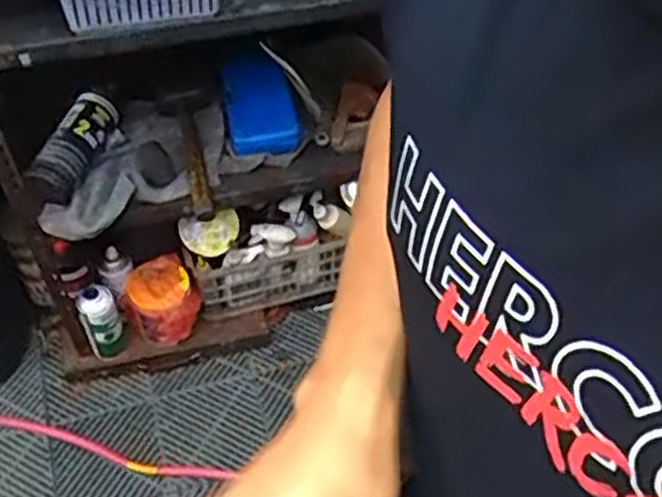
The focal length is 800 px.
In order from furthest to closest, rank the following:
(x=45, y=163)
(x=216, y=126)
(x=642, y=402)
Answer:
(x=216, y=126) → (x=45, y=163) → (x=642, y=402)

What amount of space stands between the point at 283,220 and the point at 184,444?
0.462 m

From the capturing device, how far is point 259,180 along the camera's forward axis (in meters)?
1.309

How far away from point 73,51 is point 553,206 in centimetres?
88.4

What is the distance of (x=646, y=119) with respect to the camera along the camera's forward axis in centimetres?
19.4

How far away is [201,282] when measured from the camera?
4.841 feet

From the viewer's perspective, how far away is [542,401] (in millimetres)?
263

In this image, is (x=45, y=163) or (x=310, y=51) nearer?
(x=45, y=163)

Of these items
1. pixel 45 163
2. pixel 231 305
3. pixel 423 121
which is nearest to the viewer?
pixel 423 121

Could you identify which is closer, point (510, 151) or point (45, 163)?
point (510, 151)

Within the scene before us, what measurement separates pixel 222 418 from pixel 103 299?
31.6 cm

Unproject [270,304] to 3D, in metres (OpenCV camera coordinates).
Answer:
(-0.121, 0.113, 1.599)

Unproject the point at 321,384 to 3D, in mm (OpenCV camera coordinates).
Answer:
(-4, 65, 382)

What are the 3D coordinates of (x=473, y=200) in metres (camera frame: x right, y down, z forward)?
(0.046, -0.015, 0.258)

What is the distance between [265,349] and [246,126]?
18.87 inches

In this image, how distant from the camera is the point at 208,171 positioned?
1.316m

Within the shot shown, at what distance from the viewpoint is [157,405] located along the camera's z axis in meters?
1.509

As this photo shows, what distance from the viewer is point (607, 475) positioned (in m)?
0.244

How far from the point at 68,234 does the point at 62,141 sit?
0.162m

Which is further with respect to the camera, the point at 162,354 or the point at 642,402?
the point at 162,354

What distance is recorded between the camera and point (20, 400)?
1489 mm

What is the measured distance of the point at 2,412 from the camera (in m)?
1.479
